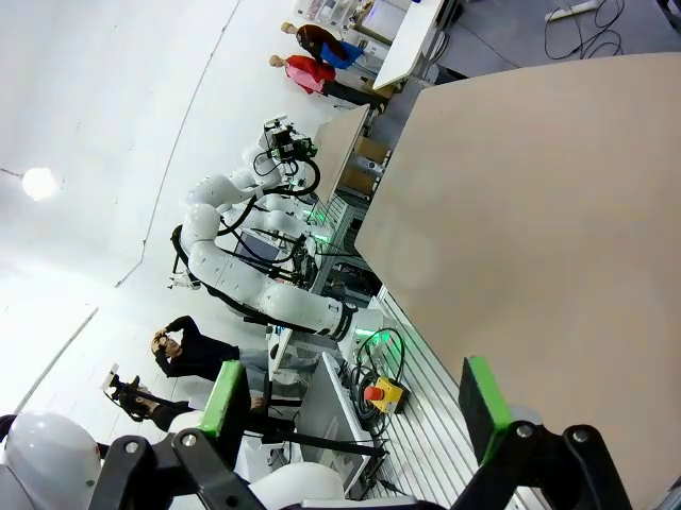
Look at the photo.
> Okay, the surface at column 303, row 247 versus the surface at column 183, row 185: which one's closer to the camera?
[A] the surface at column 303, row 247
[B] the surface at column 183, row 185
A
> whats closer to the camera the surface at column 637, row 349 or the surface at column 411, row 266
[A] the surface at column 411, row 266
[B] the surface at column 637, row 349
B
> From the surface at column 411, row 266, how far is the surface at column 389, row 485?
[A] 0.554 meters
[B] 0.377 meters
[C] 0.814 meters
A
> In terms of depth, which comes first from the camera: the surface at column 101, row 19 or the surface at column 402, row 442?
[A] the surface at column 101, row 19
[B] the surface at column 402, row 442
B
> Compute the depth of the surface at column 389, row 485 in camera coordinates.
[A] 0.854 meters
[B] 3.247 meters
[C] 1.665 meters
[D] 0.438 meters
A
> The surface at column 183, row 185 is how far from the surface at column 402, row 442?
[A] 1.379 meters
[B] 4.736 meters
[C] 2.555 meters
B
